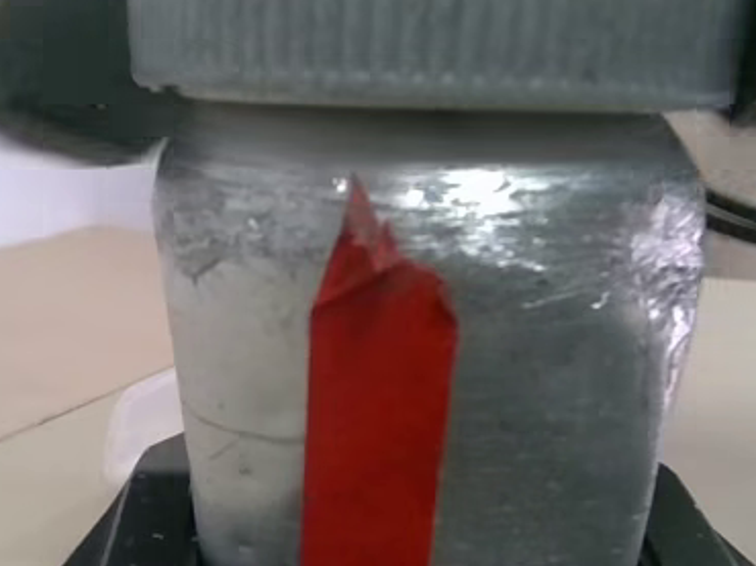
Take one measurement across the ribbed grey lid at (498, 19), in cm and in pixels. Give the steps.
Real size ≈ 4.5 cm
Edge pixels: (129, 14), (742, 23)
Size in pixels = √((742 - 129)² + (23 - 14)²) = 613 px
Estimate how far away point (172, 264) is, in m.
0.063
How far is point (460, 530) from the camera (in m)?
0.059
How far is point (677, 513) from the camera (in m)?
0.074
